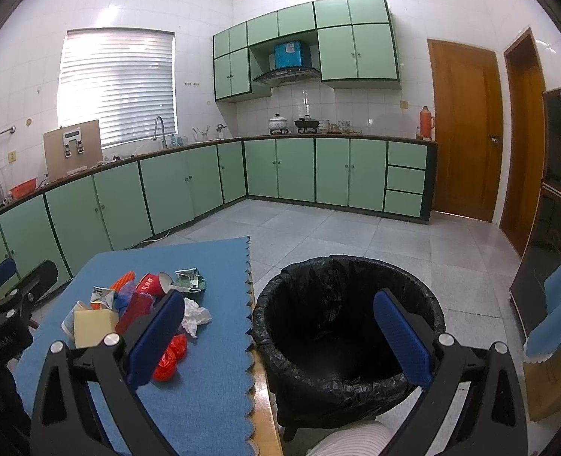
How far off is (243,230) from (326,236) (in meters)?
0.699

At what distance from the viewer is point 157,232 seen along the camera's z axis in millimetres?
1818

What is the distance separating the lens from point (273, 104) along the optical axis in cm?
265.7

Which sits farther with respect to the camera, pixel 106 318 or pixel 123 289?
pixel 123 289

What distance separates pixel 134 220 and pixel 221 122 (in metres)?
1.829

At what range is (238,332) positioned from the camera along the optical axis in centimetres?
33.7

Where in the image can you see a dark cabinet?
[556,193]

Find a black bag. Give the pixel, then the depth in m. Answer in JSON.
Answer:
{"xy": [347, 320], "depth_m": 0.491}

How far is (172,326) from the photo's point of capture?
9.3cm

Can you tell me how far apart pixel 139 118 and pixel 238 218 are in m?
1.510

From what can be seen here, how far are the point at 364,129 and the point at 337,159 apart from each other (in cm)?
60.3

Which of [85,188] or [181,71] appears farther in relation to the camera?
[181,71]

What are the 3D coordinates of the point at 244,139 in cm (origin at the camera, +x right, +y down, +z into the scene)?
(-41.7, -101.6, 250.5)

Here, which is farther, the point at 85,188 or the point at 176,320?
the point at 85,188

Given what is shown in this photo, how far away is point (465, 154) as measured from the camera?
5.610 ft

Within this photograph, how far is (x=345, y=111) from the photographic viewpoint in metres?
2.249

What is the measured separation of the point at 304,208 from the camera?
7.711ft

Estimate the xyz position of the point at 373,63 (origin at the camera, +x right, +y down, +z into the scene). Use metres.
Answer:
(0.834, -1.485, 1.556)

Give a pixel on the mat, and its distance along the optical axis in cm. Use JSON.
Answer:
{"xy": [212, 395], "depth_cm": 22.8}

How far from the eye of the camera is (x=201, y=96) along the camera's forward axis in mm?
2414
